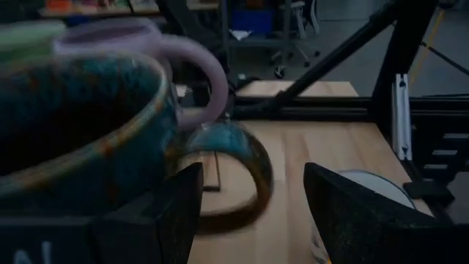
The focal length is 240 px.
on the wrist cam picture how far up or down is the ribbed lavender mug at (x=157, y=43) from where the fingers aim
5.9 centimetres up.
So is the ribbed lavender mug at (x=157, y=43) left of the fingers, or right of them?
Left.
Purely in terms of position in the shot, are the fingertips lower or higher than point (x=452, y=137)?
Lower.
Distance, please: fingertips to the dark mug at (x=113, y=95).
~8.9 centimetres.
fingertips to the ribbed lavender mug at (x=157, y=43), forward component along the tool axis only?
~9.9 centimetres.
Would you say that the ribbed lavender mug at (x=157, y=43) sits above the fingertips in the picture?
Yes.
